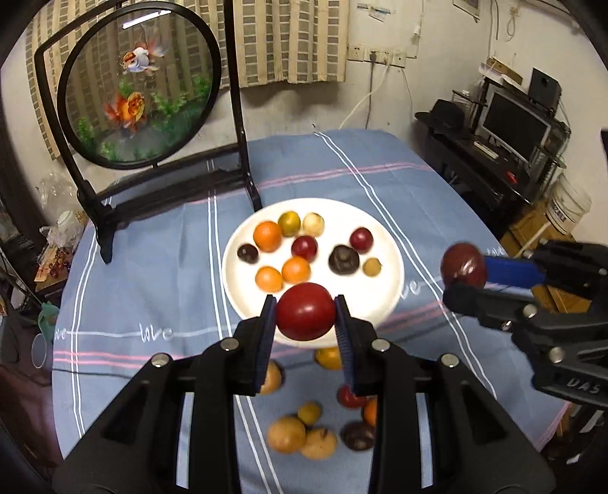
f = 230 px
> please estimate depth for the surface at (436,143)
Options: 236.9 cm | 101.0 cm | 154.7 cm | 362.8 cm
101.0 cm
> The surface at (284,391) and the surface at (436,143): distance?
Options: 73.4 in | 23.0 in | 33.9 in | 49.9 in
49.9 in
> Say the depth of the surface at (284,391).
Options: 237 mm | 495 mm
237 mm
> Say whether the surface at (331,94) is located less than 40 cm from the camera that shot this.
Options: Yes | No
No
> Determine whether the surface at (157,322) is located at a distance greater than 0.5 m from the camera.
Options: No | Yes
No
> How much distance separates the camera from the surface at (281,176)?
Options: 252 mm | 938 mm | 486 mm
486 mm
